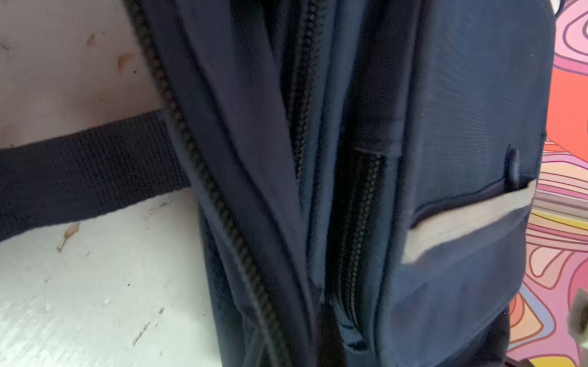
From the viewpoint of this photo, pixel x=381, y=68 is 3.6 inches away.
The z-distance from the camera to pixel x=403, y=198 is 3.9 inches.
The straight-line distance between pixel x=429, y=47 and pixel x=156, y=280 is 5.6 inches.
